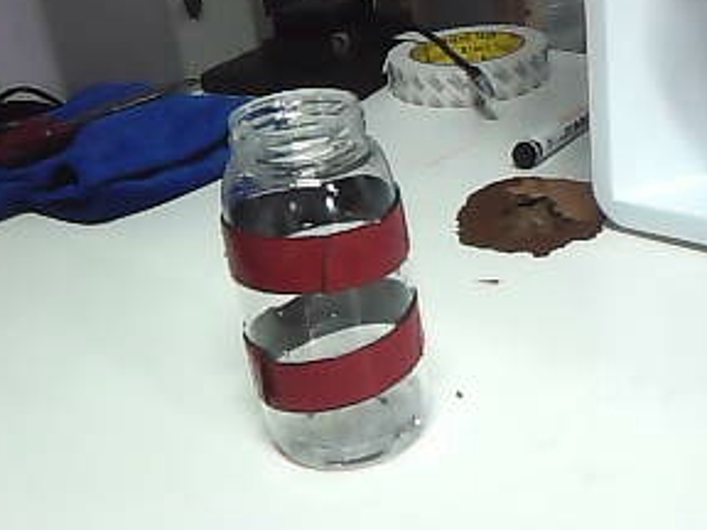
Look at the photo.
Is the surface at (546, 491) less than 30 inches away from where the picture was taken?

Yes.

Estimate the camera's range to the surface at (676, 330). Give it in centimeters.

Approx. 45.7 centimeters.

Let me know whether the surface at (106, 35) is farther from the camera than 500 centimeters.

No.

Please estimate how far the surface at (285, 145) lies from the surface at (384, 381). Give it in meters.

Approx. 0.088 meters.

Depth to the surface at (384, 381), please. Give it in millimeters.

Approx. 388 millimeters.

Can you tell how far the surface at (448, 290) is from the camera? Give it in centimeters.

Approx. 52.1 centimeters.

